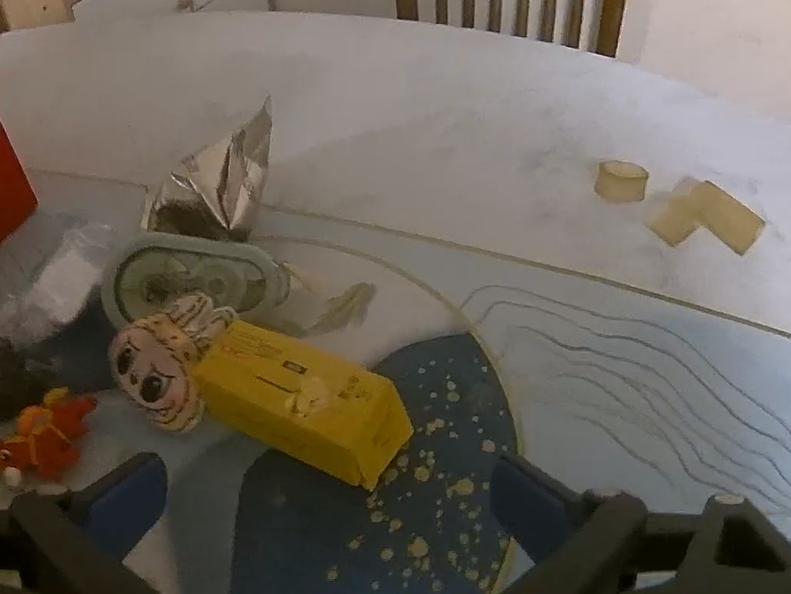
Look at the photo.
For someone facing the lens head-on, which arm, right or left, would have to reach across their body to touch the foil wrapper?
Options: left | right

left

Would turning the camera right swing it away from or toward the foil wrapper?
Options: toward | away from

away from

